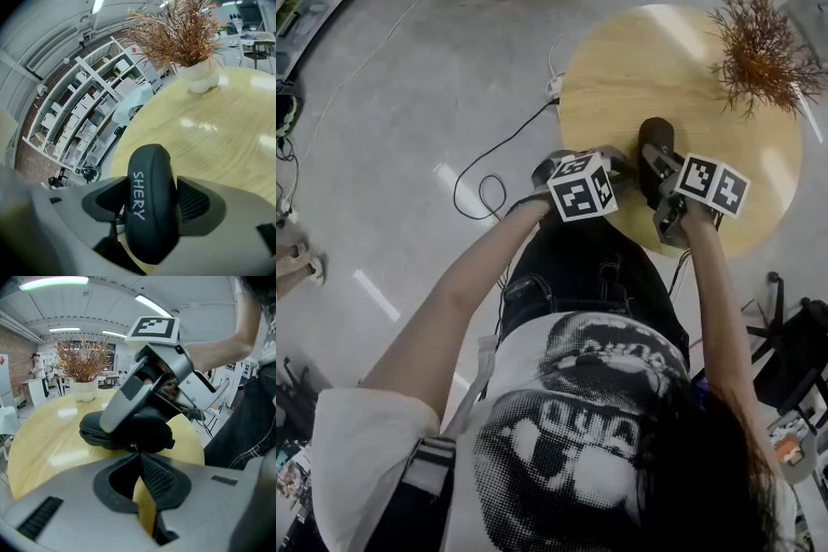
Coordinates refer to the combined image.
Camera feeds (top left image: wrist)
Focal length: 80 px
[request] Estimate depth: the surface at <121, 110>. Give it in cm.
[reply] Maybe 89.3 centimetres.
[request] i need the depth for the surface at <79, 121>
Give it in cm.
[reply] Estimated at 153.8 centimetres.
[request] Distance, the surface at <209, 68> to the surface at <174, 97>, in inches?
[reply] Best guess: 5.4 inches.
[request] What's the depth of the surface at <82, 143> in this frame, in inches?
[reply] Estimated at 64.5 inches.
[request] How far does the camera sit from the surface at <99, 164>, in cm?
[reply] Approximately 206.0 centimetres.
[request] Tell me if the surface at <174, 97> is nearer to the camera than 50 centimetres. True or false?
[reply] True.
